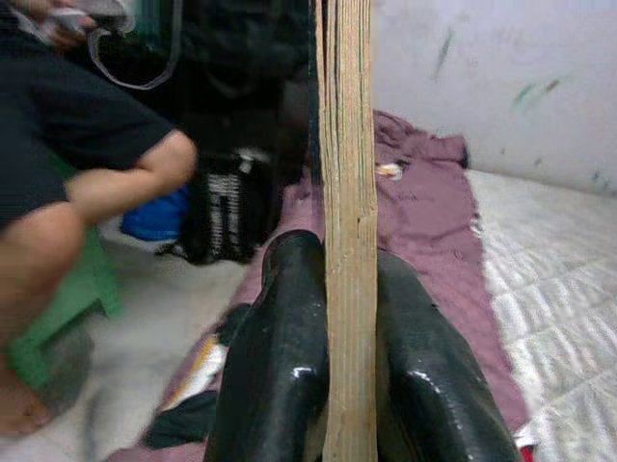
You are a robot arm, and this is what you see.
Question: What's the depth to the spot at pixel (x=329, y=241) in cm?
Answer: 6.9 centimeters.

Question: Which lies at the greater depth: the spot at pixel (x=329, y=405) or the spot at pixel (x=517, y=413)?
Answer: The spot at pixel (x=517, y=413).

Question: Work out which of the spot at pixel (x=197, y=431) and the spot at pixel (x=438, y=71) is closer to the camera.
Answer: The spot at pixel (x=197, y=431).

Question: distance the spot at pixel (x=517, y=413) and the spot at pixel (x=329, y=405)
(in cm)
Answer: 50.7 centimeters.

